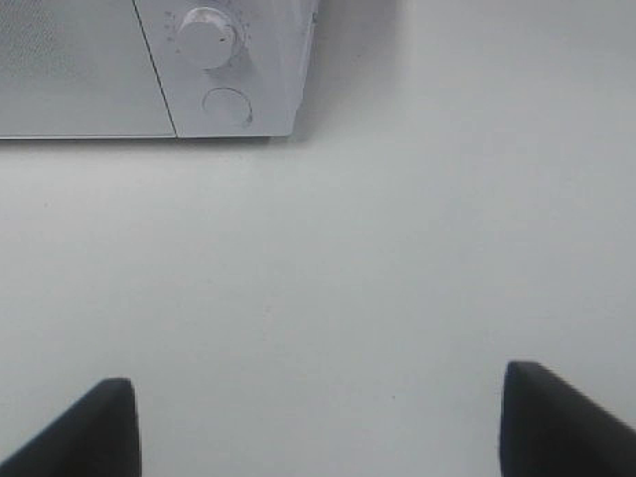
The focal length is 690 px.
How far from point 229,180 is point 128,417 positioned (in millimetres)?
418

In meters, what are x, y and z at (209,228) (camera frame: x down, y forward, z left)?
(-0.007, 0.490, 0.077)

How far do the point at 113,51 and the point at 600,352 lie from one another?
37.0cm

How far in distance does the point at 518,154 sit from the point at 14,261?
372 mm

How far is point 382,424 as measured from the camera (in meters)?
0.380

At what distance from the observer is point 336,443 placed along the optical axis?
14.75 inches

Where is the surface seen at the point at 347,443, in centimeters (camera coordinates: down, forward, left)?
(11.1, 37.4, -1.6)

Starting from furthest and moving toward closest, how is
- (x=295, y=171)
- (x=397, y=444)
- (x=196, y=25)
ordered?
(x=295, y=171) > (x=196, y=25) > (x=397, y=444)

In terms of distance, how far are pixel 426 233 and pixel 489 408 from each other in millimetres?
134

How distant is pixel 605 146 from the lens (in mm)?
512

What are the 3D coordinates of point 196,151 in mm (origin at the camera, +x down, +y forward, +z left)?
(-69, 548, 97)

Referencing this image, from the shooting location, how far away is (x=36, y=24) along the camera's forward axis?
46.7 cm

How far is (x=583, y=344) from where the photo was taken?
403 mm

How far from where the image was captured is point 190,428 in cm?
38.9

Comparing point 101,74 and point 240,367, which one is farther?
point 101,74

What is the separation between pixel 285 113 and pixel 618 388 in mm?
286

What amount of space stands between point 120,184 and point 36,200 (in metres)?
0.064

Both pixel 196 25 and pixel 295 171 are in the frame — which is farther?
pixel 295 171

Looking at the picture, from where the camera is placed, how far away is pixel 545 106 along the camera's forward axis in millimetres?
549

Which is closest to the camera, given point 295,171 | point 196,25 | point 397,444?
point 397,444

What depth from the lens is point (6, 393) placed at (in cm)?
41.3

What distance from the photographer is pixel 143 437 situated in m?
0.388

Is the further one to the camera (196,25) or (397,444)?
(196,25)
